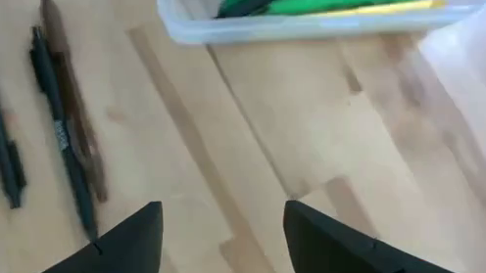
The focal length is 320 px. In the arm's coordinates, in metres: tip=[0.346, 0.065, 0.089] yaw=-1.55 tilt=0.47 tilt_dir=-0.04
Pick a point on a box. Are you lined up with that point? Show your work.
Box: at (319, 23)
Going straight down, the gripper lands at: (213, 210)
Gap right in the image ~ 0.064 m
Gap up in the image ~ 0.115 m
Image right, in the arm's axes = (cos(yaw), sin(yaw)) = (cos(-1.55), sin(-1.55)) = (0.021, -1.000)
Image up, in the arm's axes = (-sin(yaw), cos(yaw)) = (1.000, 0.021)
Move = gap right * image right + gap up * image up = 0.064 * (0.021, -1.000) + 0.115 * (1.000, 0.021) = (0.116, -0.062) m
Goal = tip + move = (0.346, 0.065) + (0.116, -0.062) = (0.462, 0.003) m
Distance to move = sqrt(0.116**2 + (-0.062)**2) = 0.132 m
Lined up (within 0.02 m)? 0.132 >= 0.02, so no
